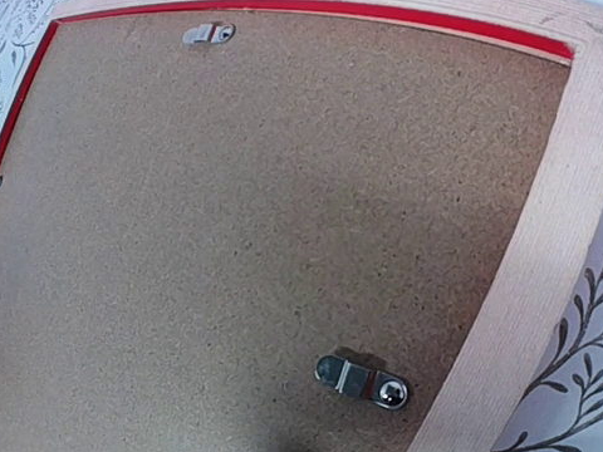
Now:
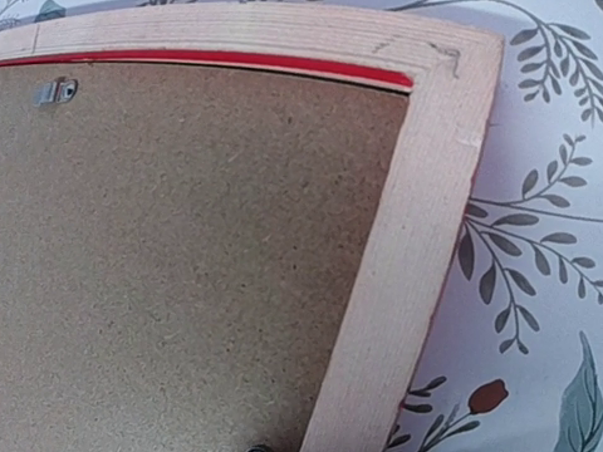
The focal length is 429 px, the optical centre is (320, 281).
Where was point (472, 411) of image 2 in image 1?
out of view
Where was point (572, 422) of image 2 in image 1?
out of view
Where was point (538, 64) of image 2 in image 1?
out of view
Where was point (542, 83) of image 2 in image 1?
out of view
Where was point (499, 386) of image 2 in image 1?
out of view
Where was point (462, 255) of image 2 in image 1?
out of view
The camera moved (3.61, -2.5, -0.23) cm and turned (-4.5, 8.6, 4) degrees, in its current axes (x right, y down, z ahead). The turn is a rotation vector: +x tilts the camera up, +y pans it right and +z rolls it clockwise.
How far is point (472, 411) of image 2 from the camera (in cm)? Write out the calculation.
In image 1: out of view, so can't triangulate
Depth by eye ~ 9.2 cm
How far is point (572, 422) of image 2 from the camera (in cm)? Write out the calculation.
In image 1: out of view, so can't triangulate
Depth by eye ~ 8.4 cm
